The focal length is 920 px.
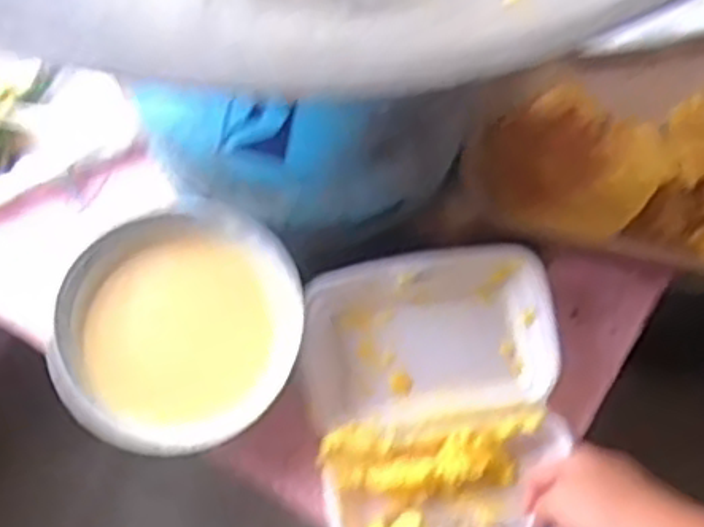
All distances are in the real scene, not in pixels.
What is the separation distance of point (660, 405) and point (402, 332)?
25.06 inches

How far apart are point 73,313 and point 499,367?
0.31 meters

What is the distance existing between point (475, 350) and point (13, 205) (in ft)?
1.24

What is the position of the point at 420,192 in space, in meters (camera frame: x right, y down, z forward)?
(0.049, -0.051, 0.664)

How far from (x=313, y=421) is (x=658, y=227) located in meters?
0.30

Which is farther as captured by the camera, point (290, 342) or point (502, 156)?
point (502, 156)

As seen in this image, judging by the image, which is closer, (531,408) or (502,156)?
(531,408)

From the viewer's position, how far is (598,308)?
0.71m

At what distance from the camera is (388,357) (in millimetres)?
683

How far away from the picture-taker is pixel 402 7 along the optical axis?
14.72 inches

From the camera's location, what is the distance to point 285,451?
0.66 meters

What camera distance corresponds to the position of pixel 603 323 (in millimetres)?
708

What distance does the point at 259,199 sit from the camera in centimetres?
61.8

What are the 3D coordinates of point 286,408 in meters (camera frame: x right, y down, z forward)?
(-0.047, 0.106, 0.663)

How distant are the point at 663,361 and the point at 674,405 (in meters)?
0.06

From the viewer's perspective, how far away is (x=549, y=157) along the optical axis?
0.74 meters

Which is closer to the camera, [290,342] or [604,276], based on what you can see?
[290,342]

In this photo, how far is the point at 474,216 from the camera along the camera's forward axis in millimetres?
698

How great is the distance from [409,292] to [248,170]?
0.521 feet

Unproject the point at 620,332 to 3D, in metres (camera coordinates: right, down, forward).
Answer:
(0.205, 0.053, 0.705)

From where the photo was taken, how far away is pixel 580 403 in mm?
688
